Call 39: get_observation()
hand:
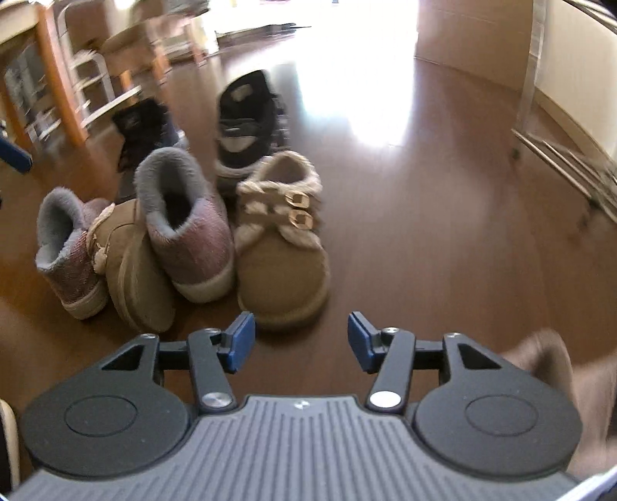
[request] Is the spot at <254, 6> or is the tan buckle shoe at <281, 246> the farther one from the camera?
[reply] The spot at <254, 6> is the more distant one.
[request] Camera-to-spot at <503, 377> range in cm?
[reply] Around 5.4 cm.
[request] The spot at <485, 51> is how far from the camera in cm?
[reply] Around 105.9 cm.
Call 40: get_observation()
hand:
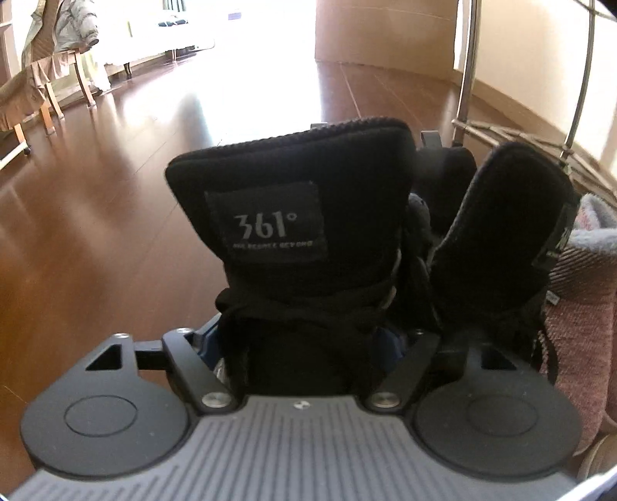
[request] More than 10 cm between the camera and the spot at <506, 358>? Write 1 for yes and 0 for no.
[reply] 0
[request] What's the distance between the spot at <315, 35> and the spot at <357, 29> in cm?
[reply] My estimate is 25.9 cm.
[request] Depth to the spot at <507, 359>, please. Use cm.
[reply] 6.2 cm, roughly.
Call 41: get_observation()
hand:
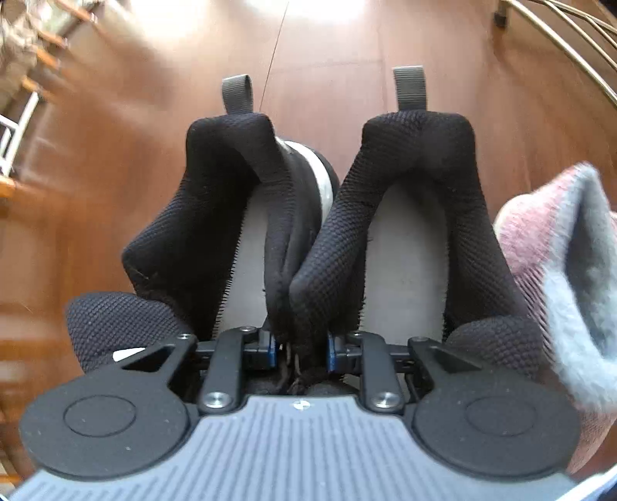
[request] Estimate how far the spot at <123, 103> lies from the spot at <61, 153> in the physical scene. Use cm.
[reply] Approximately 20.7 cm.
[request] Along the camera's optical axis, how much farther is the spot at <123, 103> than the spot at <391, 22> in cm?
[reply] It's 17.7 cm deeper.
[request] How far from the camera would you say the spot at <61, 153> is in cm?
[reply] Its depth is about 50.5 cm.
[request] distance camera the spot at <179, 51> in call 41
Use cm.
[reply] 51.0 cm.
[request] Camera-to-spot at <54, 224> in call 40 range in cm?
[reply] Close to 37.8 cm.
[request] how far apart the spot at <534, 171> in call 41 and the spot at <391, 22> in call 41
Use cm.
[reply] About 33.0 cm apart.
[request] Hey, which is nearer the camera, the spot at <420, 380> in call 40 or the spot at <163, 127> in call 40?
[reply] The spot at <420, 380> in call 40, it seems.
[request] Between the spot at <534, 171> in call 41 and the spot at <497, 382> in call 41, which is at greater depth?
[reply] The spot at <534, 171> in call 41 is the more distant one.
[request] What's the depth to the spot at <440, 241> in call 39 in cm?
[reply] That's 36.1 cm.
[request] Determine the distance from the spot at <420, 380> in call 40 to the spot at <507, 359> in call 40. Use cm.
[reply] Best guess: 2.9 cm.
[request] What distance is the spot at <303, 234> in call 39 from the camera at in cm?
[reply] 29.5 cm.
